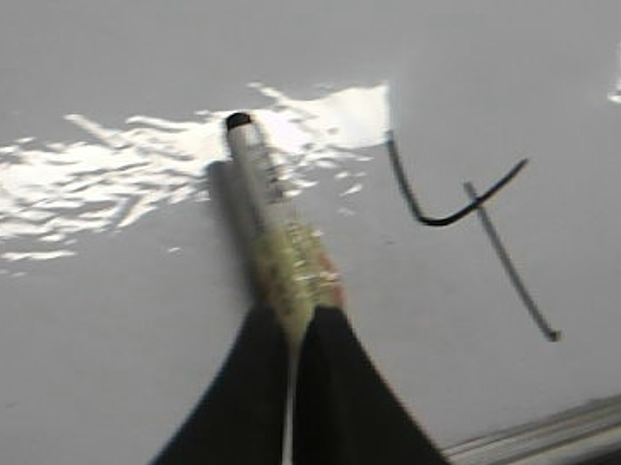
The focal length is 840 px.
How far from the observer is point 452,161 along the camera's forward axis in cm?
37.4

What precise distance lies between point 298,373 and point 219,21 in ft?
0.945

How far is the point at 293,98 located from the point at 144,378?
0.440 ft

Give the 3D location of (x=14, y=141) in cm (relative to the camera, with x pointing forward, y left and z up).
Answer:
(31.7, 11.2, 3.5)

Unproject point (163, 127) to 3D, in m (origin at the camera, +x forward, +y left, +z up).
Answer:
(0.338, 0.060, 0.042)

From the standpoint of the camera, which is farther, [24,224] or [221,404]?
[24,224]

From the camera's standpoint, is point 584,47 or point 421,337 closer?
point 421,337

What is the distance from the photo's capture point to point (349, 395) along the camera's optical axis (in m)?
0.091

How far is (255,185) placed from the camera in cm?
32.2

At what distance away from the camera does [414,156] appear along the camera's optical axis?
0.369 m

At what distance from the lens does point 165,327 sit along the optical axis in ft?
1.015

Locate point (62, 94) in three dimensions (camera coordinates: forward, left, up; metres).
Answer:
(0.330, 0.099, 0.054)

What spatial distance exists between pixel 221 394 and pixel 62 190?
0.243 m

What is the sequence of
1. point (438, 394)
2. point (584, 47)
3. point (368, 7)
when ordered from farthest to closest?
point (584, 47) → point (368, 7) → point (438, 394)

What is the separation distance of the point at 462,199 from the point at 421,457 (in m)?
0.294

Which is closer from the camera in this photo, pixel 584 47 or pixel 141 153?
pixel 141 153

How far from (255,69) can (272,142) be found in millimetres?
36

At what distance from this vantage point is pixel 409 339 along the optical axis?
1.102 feet

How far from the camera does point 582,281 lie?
0.370 metres

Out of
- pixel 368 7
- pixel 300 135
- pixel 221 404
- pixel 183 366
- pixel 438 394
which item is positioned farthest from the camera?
pixel 368 7

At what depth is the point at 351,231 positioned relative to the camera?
0.346m

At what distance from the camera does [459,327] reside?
1.128 feet

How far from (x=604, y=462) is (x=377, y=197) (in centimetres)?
13.3
